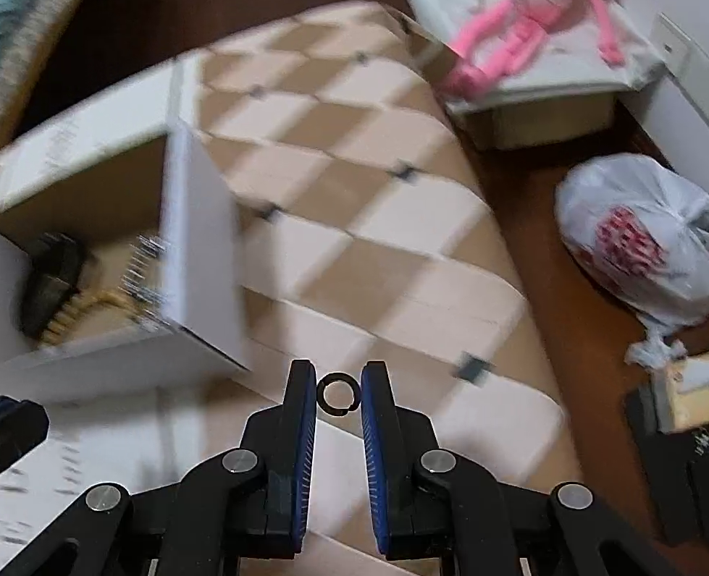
> how far is the point at <452, 56> from the point at <86, 15> in real life
(in inches)
83.2
> Give the depth of the point at <452, 56> relative to the camera. (in inches)
18.3
> Is the point at <132, 446> at less than 13 in from the camera? Reply YES or NO.
YES
